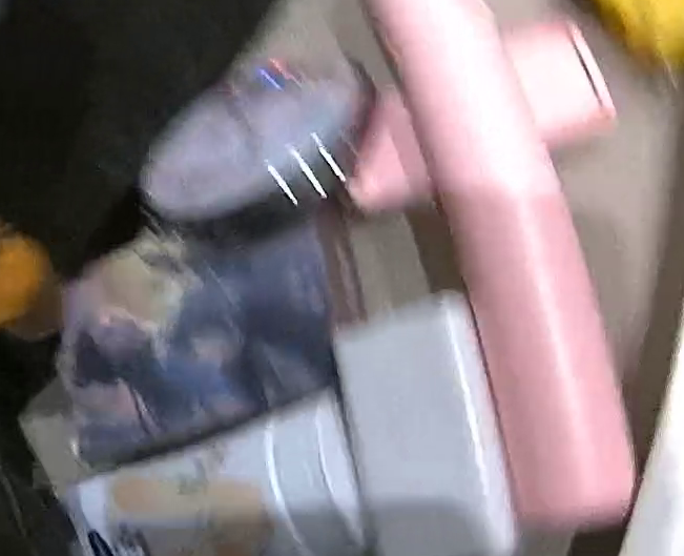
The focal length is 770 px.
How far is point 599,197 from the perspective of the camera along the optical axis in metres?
0.20

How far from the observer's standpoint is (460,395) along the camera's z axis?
17.2 centimetres

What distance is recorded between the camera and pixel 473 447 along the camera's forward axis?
0.556ft

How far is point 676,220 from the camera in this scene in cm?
19.0

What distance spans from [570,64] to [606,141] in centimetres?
2.2

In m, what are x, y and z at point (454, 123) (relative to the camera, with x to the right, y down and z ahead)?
(0.027, -0.036, 0.184)

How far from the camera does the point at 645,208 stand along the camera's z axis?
0.19 m

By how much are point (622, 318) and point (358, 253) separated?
74mm

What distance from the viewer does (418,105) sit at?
0.19m

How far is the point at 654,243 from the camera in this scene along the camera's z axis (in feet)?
0.62

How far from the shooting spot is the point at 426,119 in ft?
0.62

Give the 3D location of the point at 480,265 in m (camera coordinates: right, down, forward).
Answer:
(0.031, -0.003, 0.177)

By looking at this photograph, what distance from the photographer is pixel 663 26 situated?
0.600 feet

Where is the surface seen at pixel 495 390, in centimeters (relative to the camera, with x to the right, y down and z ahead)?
(3.4, 2.4, 17.4)
